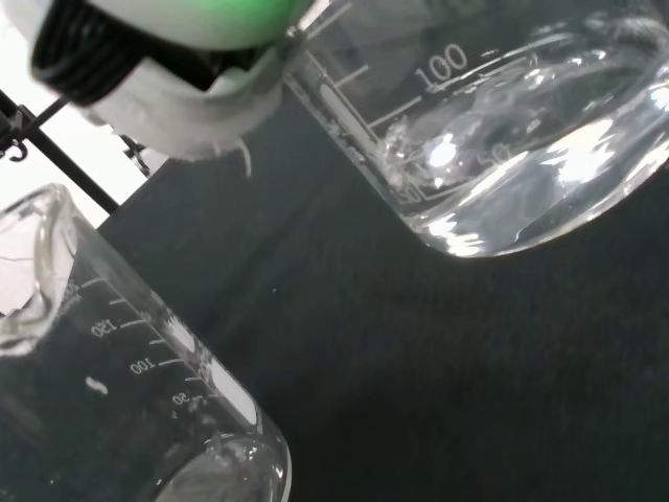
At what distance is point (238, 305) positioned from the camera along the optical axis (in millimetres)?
277

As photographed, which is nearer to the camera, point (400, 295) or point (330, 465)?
point (330, 465)

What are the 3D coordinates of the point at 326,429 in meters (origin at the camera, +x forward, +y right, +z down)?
(0.190, -0.003, 0.053)

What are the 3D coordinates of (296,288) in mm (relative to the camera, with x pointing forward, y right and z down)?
(262, -17, 15)

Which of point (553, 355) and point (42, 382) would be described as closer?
point (42, 382)

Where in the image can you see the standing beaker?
[114, 387]

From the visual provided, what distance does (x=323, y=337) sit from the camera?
8.90 inches

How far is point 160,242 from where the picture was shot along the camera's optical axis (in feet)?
1.29

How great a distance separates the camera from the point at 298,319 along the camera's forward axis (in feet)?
0.80

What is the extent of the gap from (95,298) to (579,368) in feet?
0.38

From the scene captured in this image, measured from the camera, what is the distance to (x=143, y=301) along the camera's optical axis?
15.2cm

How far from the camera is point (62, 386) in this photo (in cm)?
14.1

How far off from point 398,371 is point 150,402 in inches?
2.90

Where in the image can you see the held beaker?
(502, 136)

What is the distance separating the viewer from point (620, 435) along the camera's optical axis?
140 millimetres

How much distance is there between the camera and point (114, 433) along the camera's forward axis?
154mm

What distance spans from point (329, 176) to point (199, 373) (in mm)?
183

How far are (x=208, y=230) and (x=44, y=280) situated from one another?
0.23 m

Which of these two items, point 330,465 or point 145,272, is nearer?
point 330,465
